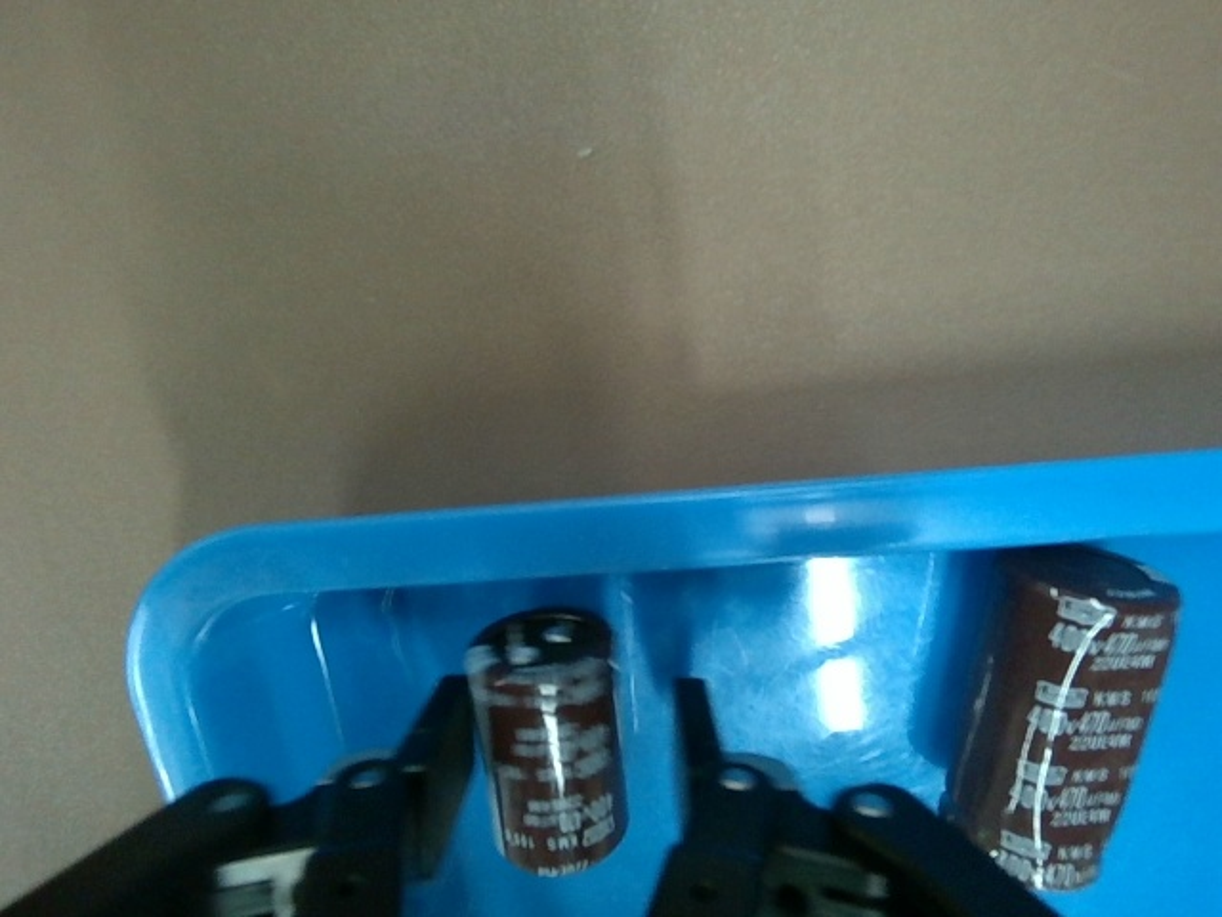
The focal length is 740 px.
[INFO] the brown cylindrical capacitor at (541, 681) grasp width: 2.7 cm
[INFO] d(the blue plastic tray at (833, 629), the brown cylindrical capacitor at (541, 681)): 6.4 cm
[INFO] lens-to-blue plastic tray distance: 16.0 cm
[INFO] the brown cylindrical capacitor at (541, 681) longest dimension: 5.6 cm
